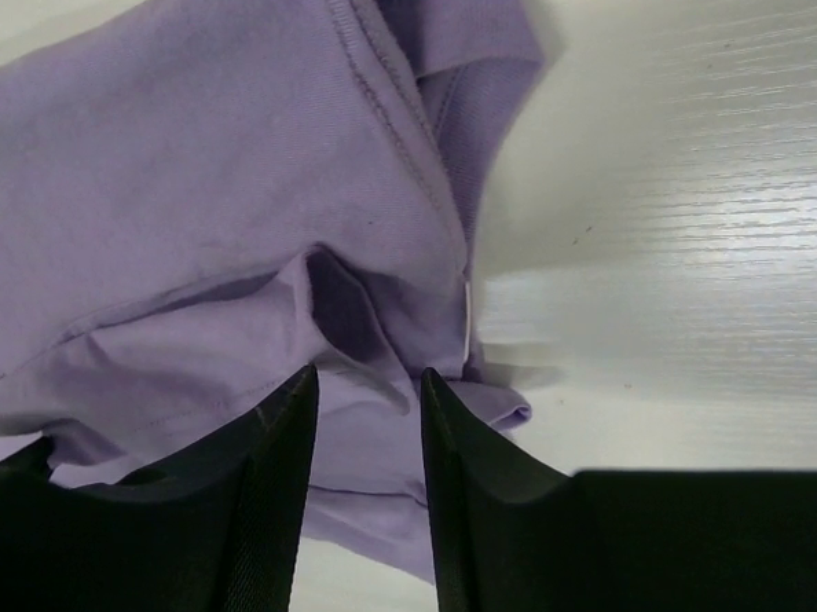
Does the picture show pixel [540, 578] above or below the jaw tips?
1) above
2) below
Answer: 2) below
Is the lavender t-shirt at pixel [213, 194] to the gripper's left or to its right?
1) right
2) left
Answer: 2) left
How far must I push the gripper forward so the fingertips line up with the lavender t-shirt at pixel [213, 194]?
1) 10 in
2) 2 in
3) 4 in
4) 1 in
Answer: 2) 2 in
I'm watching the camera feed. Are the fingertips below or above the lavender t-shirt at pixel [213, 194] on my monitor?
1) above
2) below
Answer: 2) below
